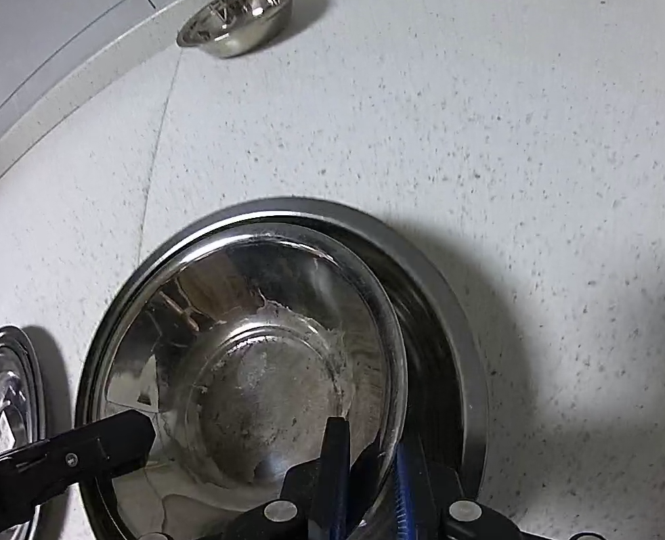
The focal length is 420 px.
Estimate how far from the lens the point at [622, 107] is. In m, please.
Estimated at 0.20 m.
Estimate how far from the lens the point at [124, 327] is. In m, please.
Estimated at 0.16 m.
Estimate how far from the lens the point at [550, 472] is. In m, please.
Estimated at 0.13 m.
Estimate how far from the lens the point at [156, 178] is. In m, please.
Estimated at 0.30 m.
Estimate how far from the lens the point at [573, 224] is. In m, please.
Estimated at 0.18 m.
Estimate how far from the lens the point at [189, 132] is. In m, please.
Estimated at 0.31 m.
